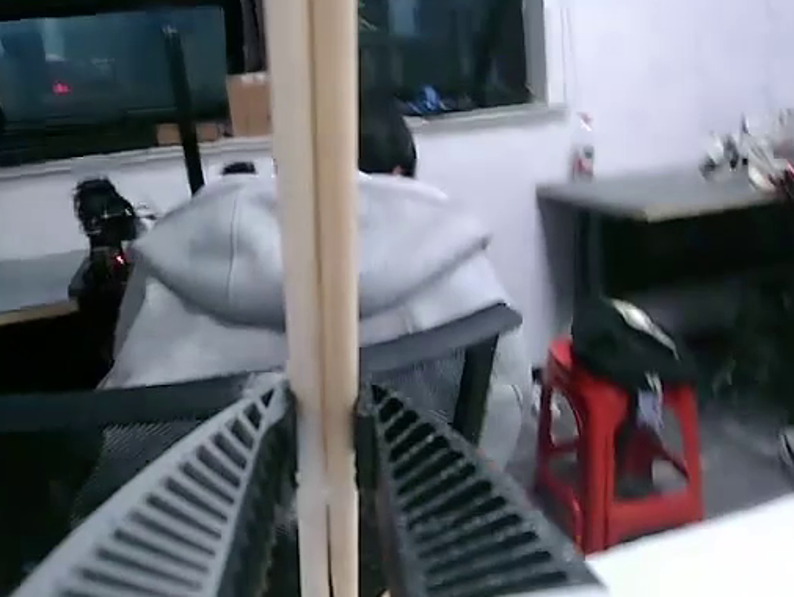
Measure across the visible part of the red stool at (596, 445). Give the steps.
True size ≈ 33.4 cm
Edge pixels: (537, 445), (699, 445)
Size in the image = 699 - 537 = 162 px
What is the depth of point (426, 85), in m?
2.217
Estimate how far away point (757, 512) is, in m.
0.494
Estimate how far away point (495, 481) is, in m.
0.103
